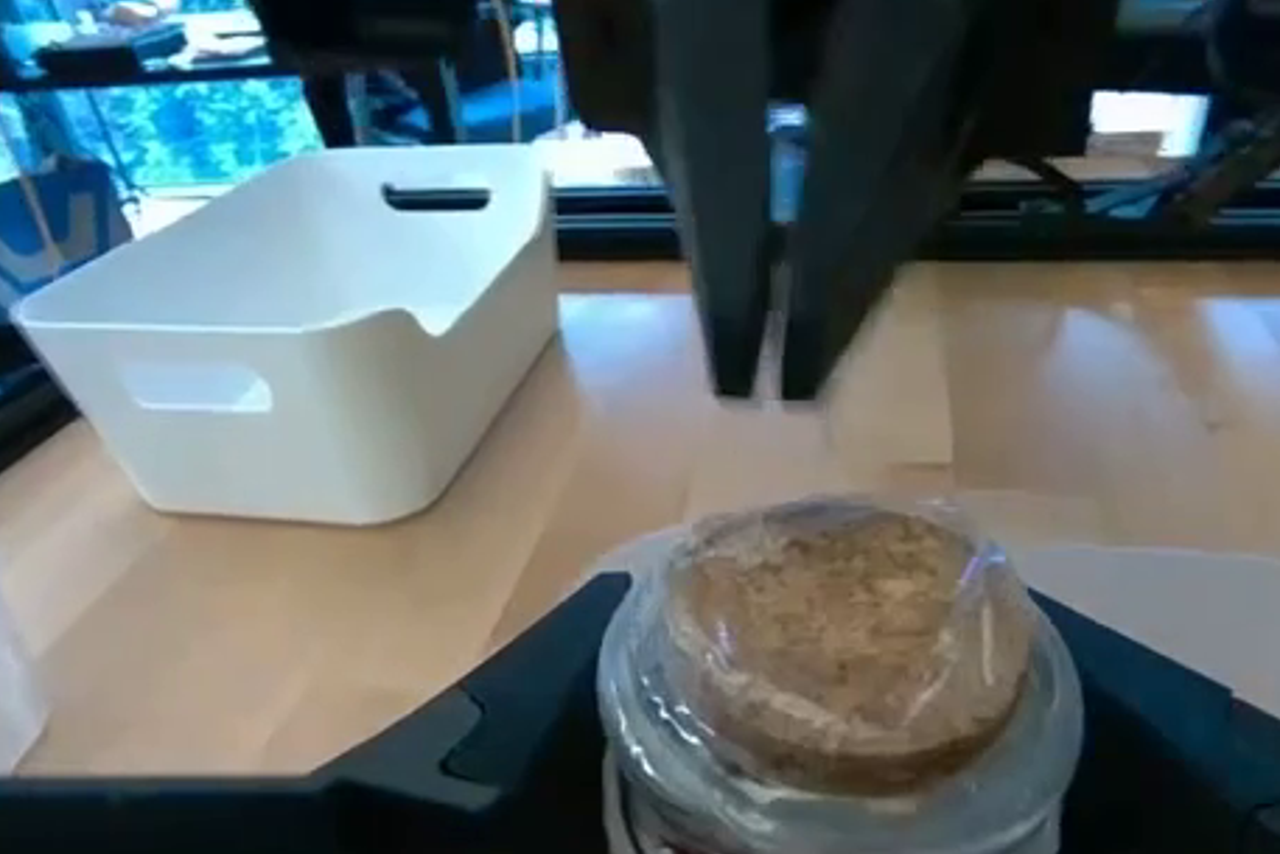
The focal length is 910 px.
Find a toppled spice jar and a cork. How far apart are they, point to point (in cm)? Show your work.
Toppled spice jar: pixel (838, 681), depth ≈ 7.2 cm
Cork: pixel (850, 623), depth ≈ 7.6 cm
Gap across the image ≈ 0.4 cm
Depth gap = 7.6 - 7.2 = 0.4 cm
Straight-line distance = sqrt(gap across the image^2 + depth gap^2) = sqrt(0.4^2 + 0.4^2) = 0.6 cm
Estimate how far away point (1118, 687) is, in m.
0.075
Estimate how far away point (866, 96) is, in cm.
8.6
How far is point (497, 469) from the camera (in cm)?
34.7
